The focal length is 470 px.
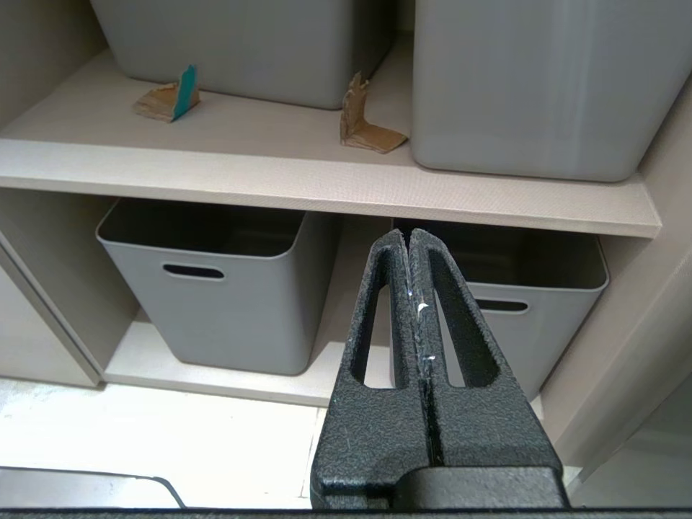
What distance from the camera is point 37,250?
0.62 m

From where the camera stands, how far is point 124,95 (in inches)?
24.09

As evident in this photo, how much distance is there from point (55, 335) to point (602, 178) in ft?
2.41

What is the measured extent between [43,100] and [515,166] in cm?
57.9

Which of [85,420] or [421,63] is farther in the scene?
[85,420]

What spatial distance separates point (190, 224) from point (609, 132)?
2.049ft

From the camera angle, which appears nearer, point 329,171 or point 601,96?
point 601,96

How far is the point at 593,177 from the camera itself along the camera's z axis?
0.46 metres

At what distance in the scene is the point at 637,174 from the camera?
468 mm

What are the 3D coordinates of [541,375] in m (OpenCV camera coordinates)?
(0.283, 0.168, 0.662)

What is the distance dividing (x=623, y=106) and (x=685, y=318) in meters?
0.21

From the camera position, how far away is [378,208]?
18.13 inches

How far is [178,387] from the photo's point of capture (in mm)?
796

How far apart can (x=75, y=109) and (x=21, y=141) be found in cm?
7.9

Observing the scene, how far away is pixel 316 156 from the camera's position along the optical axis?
1.683ft

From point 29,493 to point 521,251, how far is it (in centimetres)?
74.0

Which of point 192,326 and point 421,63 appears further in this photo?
point 192,326

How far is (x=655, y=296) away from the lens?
1.439ft

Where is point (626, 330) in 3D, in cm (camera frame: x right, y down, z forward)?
(30.2, 7.7, 48.8)

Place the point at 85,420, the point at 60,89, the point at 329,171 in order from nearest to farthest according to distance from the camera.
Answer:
the point at 329,171 → the point at 60,89 → the point at 85,420

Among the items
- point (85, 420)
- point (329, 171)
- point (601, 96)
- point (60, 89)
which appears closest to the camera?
point (601, 96)

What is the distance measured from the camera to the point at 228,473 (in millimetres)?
716

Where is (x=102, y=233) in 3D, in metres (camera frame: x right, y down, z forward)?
(-0.305, -0.032, 0.595)
